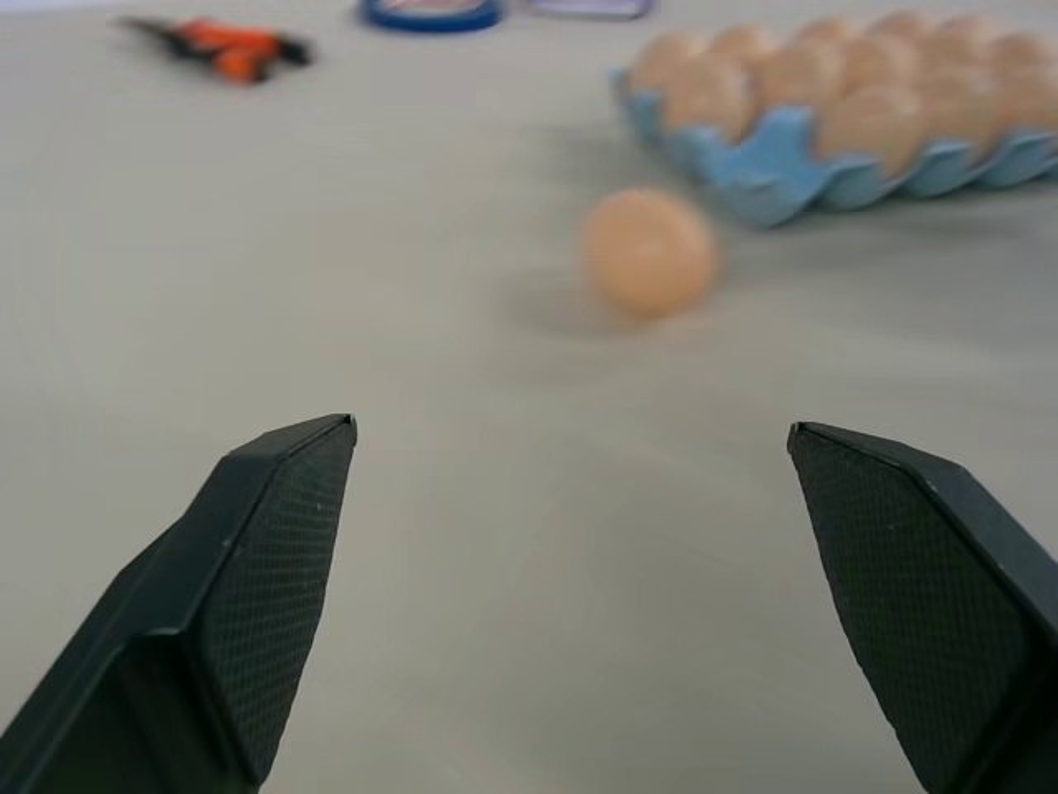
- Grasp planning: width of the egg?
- Approximately 4.4 cm.
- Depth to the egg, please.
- I'd estimate 21.3 cm.
